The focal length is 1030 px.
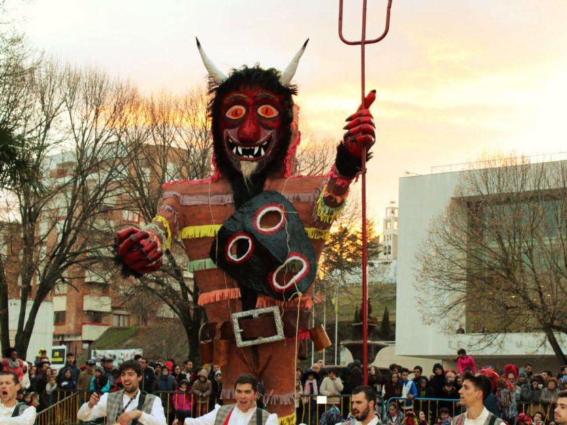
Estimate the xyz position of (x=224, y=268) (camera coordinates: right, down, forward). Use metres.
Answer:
(-0.59, 0.56, 10.29)

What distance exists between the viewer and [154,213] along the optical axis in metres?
31.8

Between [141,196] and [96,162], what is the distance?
208 centimetres

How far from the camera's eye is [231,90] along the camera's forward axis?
10448 millimetres

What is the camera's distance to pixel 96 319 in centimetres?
6095

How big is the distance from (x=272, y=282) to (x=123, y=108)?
74.2 feet

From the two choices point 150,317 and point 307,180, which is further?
point 150,317

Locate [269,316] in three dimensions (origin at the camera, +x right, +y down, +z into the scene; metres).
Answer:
(-0.13, 1.03, 10.13)

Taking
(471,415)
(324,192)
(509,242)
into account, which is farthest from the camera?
(509,242)

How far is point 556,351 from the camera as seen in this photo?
3338 centimetres

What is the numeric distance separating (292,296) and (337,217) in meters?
0.92

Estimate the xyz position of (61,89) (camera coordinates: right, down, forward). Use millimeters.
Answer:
(-6578, -3651, 30547)

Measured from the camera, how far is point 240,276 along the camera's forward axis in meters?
10.2

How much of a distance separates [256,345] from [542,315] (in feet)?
79.4

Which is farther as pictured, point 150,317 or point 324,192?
point 150,317

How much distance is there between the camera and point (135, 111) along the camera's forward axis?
3209 cm

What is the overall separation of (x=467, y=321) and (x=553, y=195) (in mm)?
6685

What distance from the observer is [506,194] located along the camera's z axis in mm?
34758

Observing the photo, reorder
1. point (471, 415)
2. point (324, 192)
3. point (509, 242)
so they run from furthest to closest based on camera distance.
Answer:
point (509, 242) > point (324, 192) > point (471, 415)

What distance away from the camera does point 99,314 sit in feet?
199

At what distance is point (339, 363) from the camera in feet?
182

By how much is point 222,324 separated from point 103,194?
71.6ft

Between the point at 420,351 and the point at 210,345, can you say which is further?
the point at 420,351
